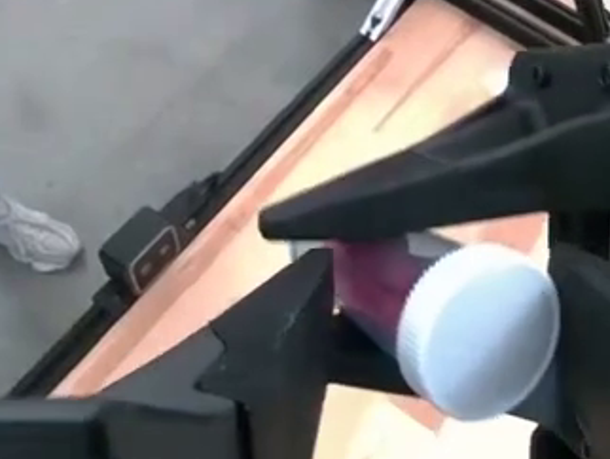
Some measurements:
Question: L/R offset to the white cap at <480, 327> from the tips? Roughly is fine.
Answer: Right 4mm.

